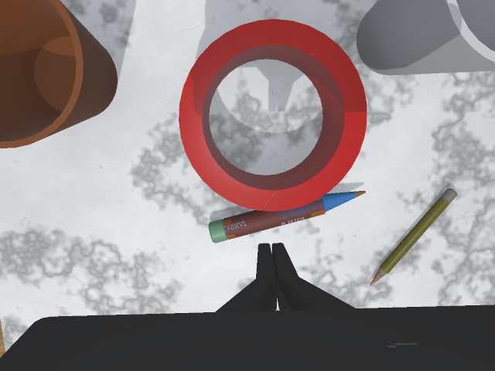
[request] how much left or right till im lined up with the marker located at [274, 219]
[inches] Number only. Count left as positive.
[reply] -0.4
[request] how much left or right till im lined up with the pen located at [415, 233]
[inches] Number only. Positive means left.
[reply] -4.3
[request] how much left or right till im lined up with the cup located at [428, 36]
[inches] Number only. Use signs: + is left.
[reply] -2.4
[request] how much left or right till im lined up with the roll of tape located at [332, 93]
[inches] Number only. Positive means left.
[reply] -1.6
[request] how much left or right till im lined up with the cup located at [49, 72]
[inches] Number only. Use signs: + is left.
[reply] 5.2
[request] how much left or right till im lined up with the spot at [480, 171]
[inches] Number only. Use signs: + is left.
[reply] -6.1
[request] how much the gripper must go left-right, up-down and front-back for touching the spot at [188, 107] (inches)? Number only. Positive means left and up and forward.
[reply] [1.6, 2.3, 2.3]
